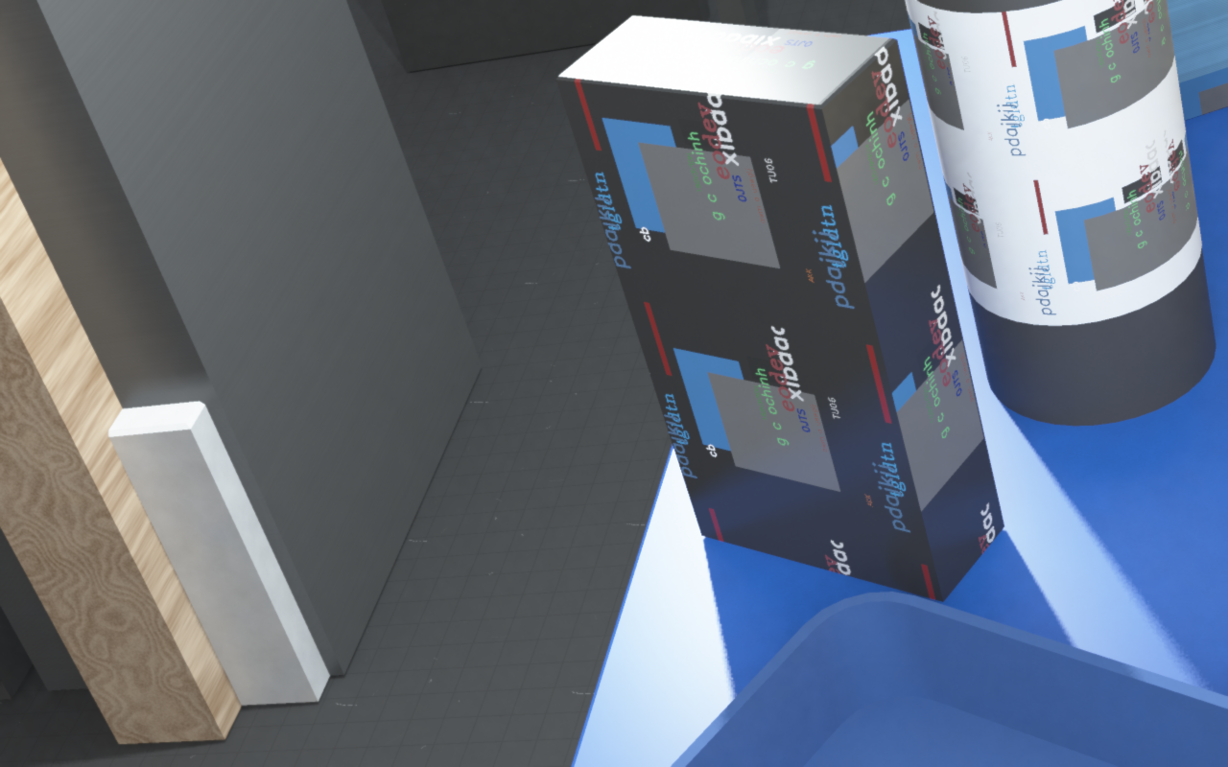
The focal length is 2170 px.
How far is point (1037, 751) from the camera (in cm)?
58.6
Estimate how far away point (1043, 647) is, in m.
0.57
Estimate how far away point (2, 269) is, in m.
1.70
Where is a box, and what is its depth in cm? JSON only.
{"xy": [791, 293], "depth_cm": 60.8}
